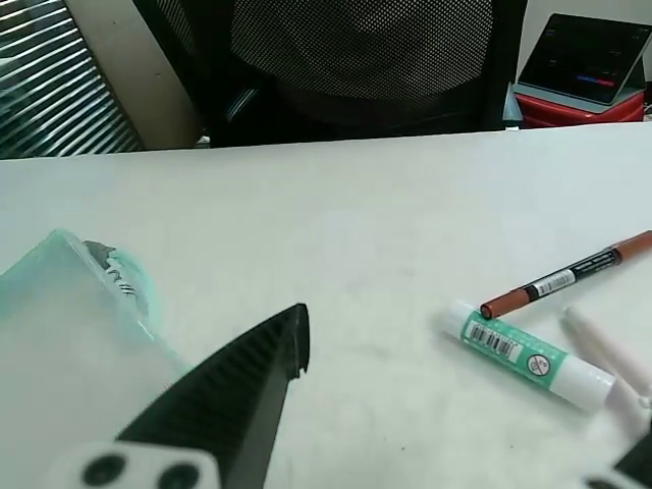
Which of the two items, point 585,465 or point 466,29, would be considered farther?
point 466,29

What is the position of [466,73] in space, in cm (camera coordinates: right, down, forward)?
(15.5, -20.2, 54.3)

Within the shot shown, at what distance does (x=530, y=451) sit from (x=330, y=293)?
0.134 m

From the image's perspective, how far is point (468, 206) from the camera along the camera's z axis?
331 mm

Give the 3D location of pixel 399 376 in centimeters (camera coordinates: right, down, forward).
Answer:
(3.4, 6.9, 23.9)

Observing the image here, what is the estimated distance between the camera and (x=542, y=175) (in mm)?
348

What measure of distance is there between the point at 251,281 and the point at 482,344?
146 millimetres

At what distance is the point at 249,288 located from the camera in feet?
0.961

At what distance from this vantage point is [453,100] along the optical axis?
0.575m

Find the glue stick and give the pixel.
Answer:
[530,357]

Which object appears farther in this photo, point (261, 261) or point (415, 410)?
point (261, 261)

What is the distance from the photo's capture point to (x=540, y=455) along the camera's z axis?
0.674ft

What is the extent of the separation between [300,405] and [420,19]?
16.41 inches

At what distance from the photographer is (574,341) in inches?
9.69

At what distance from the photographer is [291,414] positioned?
0.755 feet

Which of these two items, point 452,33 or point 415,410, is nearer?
point 415,410

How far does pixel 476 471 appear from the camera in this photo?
0.667ft

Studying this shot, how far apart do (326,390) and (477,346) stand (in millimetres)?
82
